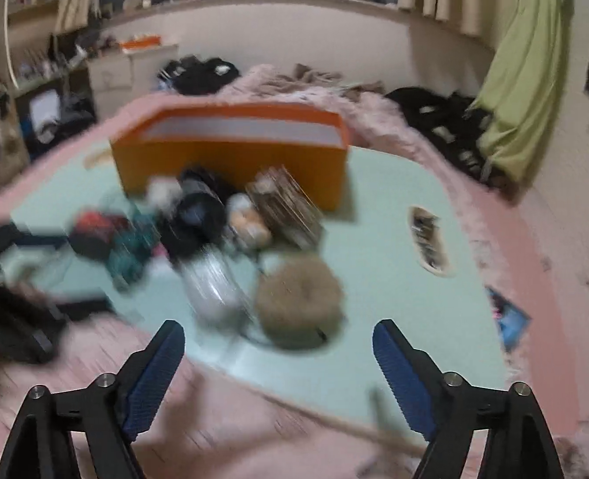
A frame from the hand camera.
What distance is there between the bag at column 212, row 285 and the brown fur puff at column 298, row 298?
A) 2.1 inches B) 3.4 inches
A
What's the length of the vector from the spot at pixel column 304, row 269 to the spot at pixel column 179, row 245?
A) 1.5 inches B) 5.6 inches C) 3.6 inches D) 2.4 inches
C
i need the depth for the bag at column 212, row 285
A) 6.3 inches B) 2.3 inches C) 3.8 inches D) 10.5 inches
A
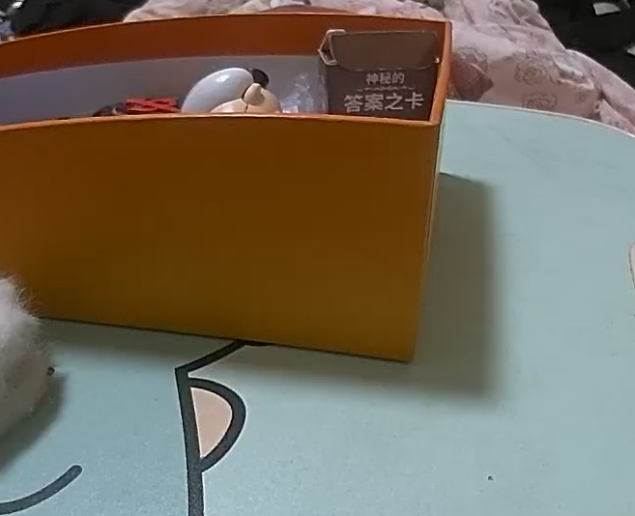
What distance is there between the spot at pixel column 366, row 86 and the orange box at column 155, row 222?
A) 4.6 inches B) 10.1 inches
A
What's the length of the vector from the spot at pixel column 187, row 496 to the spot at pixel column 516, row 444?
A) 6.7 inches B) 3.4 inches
B
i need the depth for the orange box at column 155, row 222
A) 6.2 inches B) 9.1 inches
A
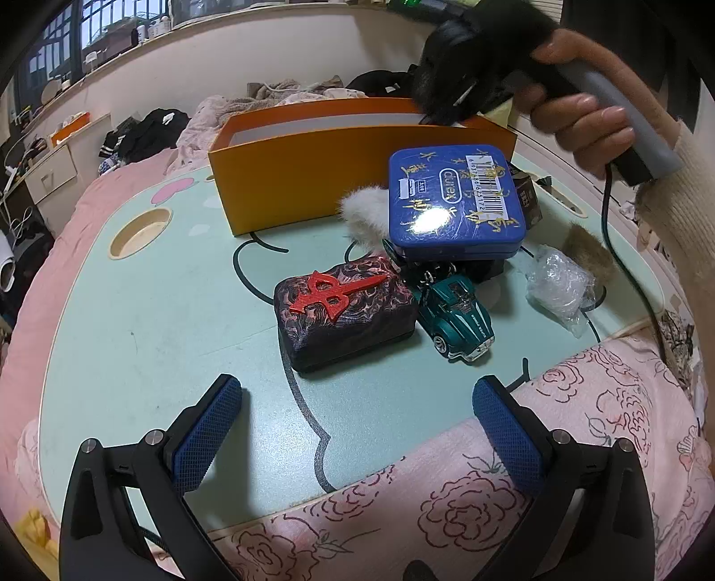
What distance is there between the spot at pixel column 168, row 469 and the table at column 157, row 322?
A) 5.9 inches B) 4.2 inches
B
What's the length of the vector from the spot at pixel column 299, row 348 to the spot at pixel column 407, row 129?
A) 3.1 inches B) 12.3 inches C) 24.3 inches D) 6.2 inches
D
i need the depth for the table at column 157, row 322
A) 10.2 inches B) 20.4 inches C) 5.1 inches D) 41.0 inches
C
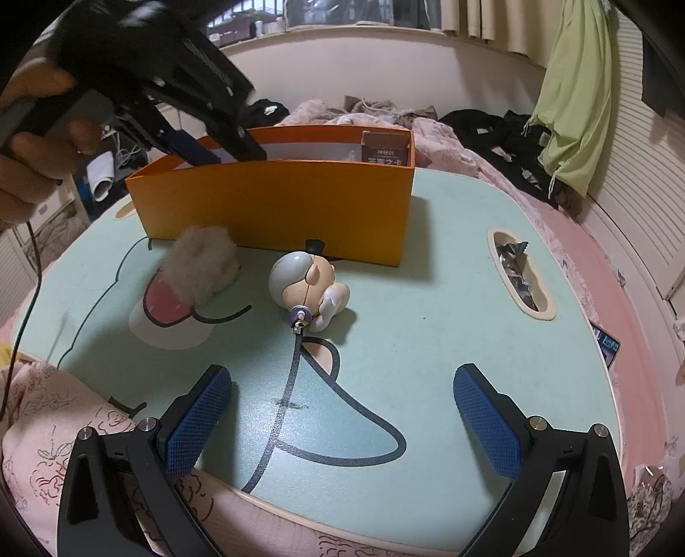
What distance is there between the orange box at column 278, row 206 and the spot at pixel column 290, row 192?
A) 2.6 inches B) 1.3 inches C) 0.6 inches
C
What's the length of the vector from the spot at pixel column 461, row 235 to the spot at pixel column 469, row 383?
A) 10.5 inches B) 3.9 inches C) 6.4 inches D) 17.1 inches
C
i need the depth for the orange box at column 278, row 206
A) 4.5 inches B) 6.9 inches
B
